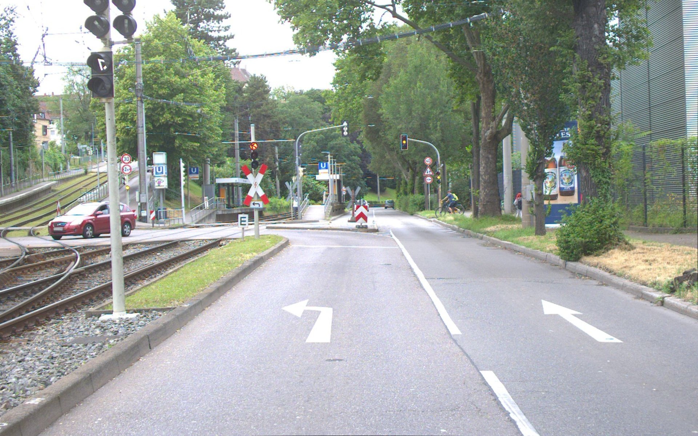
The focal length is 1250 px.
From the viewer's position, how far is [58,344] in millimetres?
13089

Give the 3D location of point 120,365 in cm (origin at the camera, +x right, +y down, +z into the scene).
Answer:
(-187, 125, 1033)

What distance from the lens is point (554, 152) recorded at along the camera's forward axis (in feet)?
112

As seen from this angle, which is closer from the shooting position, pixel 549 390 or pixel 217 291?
pixel 549 390

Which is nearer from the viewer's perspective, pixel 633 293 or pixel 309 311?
pixel 309 311

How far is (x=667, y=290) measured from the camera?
17627 mm

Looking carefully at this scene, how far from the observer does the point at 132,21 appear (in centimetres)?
1444

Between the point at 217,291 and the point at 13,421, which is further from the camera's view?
the point at 217,291

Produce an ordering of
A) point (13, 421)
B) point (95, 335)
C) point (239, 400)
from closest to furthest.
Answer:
point (13, 421)
point (239, 400)
point (95, 335)

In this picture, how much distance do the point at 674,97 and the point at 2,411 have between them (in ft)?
139

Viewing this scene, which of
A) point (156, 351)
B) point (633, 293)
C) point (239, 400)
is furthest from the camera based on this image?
point (633, 293)

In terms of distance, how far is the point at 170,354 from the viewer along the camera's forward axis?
11884 mm

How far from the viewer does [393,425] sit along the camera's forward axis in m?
8.28

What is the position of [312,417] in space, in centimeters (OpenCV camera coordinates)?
(-23, 139, 851)

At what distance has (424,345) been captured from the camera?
504 inches

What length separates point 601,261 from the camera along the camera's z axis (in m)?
23.7

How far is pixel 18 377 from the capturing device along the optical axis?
1046 cm

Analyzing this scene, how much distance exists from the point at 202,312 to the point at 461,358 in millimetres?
4634

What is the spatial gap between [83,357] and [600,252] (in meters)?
14.8

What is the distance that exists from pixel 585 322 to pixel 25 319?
23.3 feet

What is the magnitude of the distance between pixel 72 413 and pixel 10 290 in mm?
14391

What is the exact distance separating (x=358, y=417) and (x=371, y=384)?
1.57 meters

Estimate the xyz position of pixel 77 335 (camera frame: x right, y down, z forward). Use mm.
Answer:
(-2960, 1334, 13701)
